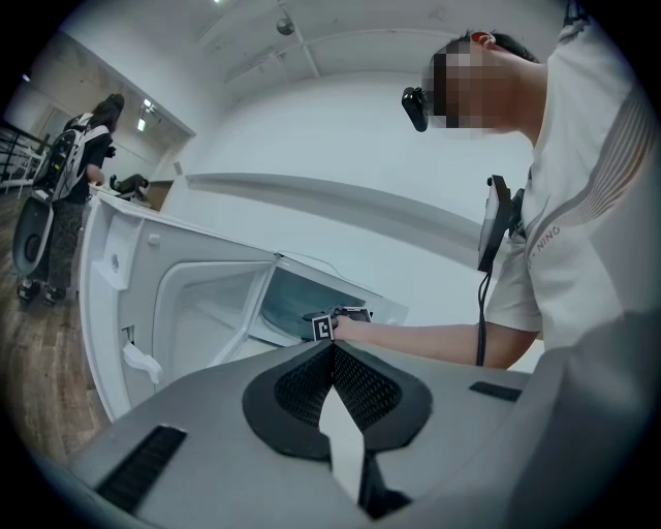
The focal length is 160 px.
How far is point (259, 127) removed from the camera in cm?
119.0

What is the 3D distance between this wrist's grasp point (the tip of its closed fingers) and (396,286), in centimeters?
72.7

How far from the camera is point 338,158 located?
80.8 cm

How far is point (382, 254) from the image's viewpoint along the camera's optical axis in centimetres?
80.7

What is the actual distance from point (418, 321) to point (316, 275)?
0.607 metres

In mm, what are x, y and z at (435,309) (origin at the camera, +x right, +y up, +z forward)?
(518, -223, 681)

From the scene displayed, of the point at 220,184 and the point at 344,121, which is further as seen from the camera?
the point at 220,184

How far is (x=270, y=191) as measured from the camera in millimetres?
1150

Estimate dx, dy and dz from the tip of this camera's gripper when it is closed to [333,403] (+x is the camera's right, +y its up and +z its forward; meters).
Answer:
(-0.005, -0.262, 0.175)

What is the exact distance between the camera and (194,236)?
7.9 centimetres

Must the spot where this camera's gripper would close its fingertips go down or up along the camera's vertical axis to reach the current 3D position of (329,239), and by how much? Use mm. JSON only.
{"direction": "up", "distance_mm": 207}

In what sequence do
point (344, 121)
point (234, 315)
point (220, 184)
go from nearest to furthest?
point (234, 315) < point (344, 121) < point (220, 184)

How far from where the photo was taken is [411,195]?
648 millimetres

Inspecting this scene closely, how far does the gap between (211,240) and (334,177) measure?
84.1 cm

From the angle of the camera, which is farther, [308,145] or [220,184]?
[220,184]

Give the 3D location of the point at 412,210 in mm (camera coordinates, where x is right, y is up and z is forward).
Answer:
(417, 283, 727)

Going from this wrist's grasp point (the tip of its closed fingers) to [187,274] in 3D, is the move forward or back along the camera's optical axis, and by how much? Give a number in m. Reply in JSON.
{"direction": "back", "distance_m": 0.026}

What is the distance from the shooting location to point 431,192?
62.2cm

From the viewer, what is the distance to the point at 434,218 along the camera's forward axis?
69.6cm

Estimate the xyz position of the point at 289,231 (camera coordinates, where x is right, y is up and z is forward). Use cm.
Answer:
(-28.3, 22.3, 101.5)

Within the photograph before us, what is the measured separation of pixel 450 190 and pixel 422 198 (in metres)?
0.155

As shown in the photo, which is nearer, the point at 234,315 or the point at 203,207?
the point at 234,315

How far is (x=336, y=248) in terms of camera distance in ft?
2.934

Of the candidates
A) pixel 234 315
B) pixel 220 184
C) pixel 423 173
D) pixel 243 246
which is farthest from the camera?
pixel 220 184

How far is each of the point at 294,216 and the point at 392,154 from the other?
2.349ft

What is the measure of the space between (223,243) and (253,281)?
0.241m

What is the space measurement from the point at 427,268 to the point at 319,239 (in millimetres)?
625
